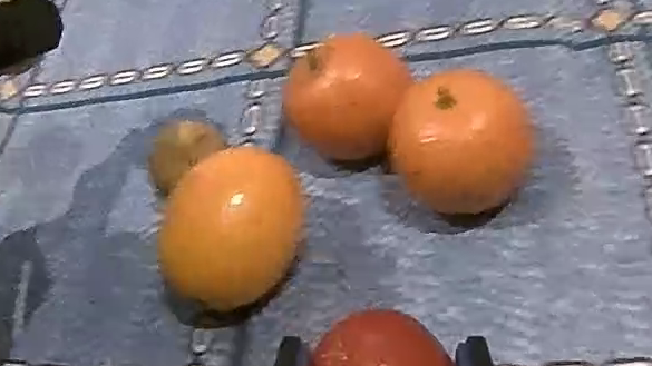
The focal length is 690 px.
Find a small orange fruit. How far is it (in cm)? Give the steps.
Pixel: (232, 219)
Edges: (205, 305), (257, 149)
Apparent size = √((257 − 205)² + (305 − 149)²) = 164 px
Physical size ≈ 4.3 cm
Distance from the camera = focal length × physical size ÷ apparent size = 690 × 4.3 ÷ 164 = 18.1 cm
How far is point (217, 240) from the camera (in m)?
0.165
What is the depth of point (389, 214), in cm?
19.6
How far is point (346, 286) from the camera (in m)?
0.183
